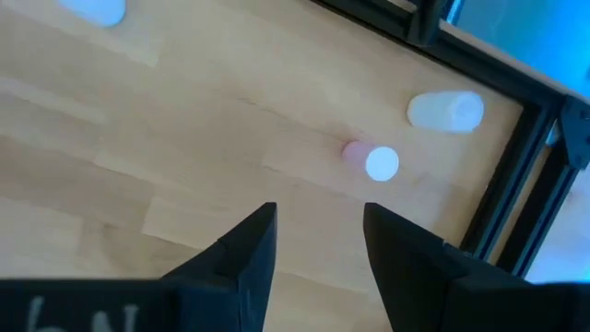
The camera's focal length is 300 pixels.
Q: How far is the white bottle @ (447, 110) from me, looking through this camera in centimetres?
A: 24 centimetres
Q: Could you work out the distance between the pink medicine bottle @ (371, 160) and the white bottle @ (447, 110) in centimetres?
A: 8 centimetres
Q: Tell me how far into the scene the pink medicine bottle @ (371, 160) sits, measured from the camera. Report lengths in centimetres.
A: 23 centimetres
